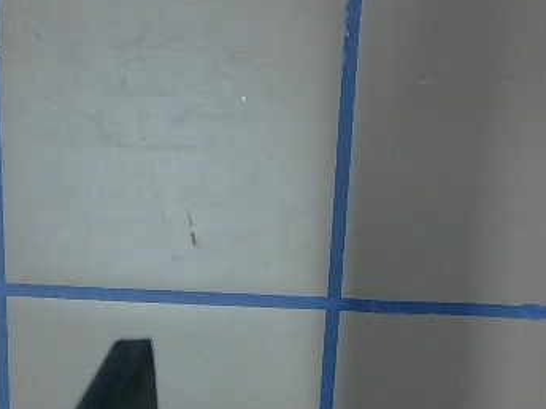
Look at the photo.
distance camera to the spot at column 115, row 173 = 52 cm
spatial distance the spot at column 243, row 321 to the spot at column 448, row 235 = 16 cm
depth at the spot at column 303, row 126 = 51 cm
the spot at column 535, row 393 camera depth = 55 cm
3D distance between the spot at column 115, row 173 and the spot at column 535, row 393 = 35 cm
